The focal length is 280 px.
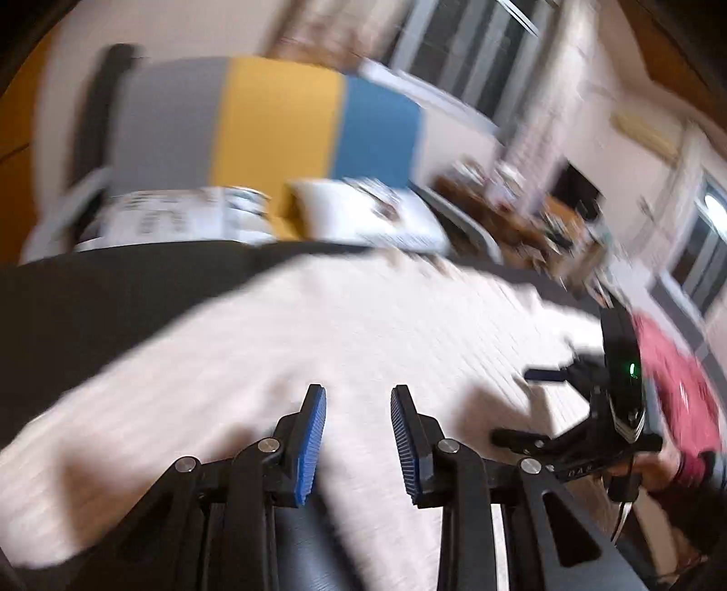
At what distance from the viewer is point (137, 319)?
195 millimetres

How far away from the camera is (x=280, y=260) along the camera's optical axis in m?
0.312

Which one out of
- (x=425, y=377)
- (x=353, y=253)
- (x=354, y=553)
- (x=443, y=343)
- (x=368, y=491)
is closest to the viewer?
(x=354, y=553)

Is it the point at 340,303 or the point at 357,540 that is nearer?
the point at 357,540

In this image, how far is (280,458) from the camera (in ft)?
0.246

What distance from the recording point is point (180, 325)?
204 mm

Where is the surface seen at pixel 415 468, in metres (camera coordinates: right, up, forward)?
(0.016, -0.042, 0.069)

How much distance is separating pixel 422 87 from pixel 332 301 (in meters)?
1.532

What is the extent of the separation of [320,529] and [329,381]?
0.351ft

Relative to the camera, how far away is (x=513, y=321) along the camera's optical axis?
381 millimetres

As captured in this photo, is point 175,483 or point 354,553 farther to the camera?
point 354,553

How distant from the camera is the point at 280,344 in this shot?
215mm

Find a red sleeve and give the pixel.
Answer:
[677, 382]

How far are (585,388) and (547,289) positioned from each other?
1.572ft

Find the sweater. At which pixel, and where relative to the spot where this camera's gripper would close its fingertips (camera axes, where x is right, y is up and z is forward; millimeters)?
(318, 328), offset (-34, 26, 111)

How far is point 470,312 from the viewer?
35.2 centimetres

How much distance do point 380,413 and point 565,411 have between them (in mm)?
262

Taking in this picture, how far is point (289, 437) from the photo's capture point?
0.276ft

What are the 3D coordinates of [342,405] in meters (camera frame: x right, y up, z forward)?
(-0.011, -0.063, 0.192)
